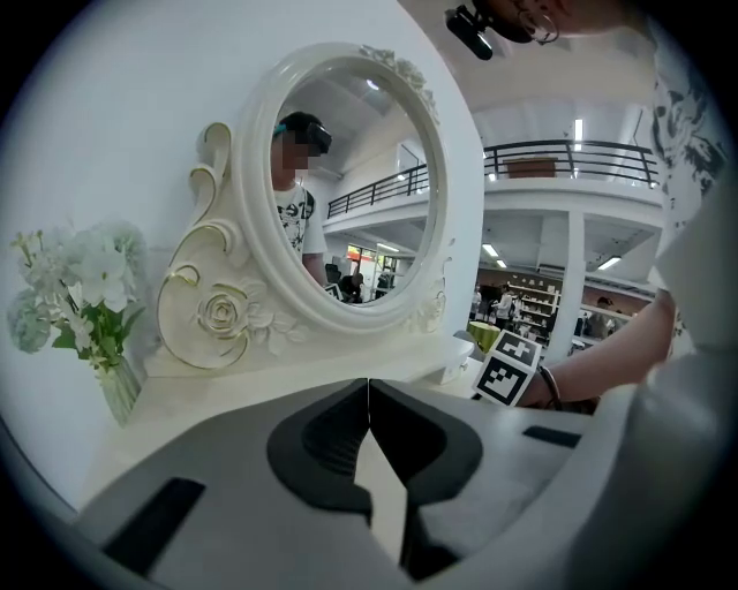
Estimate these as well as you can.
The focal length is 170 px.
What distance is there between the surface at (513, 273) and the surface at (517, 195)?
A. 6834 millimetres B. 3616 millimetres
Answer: B. 3616 millimetres
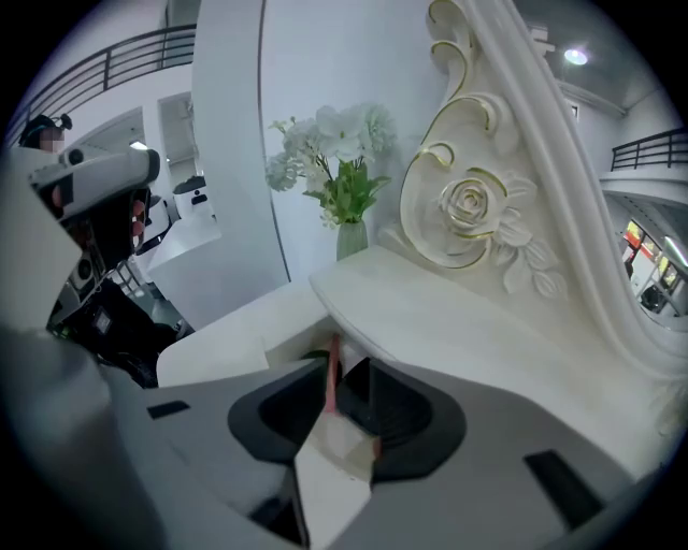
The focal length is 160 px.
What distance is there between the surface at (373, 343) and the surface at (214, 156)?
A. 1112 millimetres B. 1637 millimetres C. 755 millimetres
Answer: C. 755 millimetres
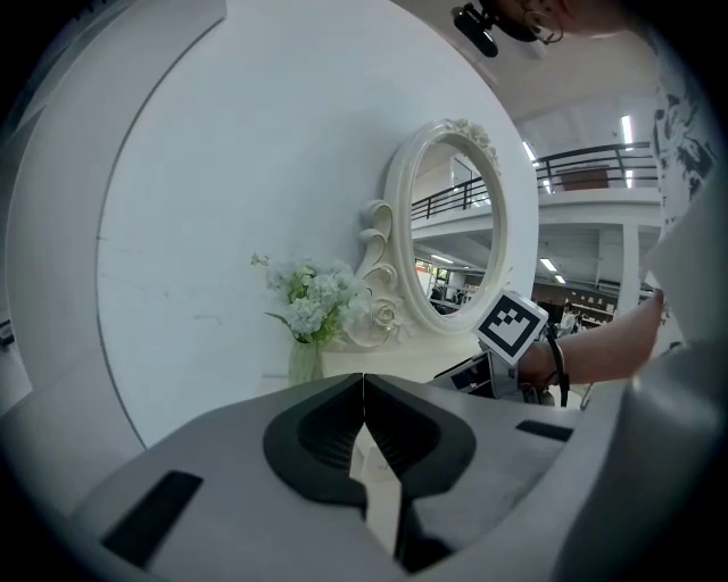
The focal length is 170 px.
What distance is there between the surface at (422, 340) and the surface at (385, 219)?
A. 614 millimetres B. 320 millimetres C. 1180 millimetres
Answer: B. 320 millimetres
